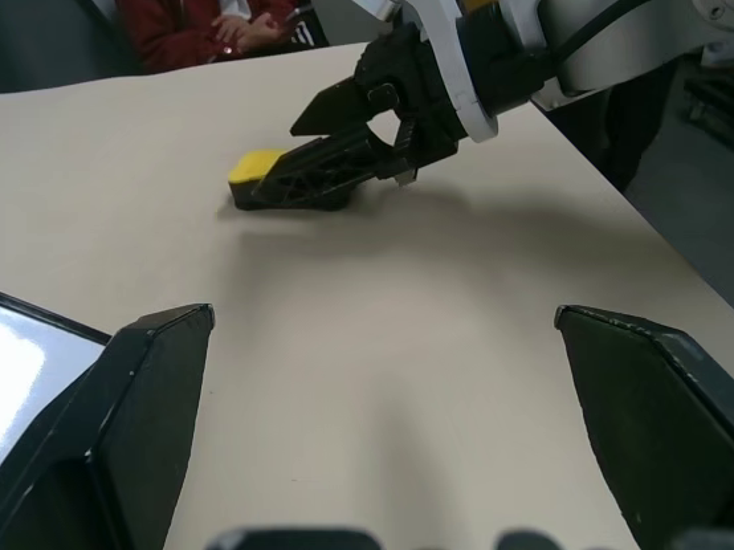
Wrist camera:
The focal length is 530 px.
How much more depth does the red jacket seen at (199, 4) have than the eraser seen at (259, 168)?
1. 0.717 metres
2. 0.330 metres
1.

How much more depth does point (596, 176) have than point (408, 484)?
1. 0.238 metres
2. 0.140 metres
2.

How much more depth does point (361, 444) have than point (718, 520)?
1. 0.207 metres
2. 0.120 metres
2.

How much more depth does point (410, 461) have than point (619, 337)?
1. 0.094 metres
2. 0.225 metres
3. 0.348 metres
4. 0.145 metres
1.

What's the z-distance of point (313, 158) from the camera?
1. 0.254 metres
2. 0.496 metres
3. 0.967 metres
1.

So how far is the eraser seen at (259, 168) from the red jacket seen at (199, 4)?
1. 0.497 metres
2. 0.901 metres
2.

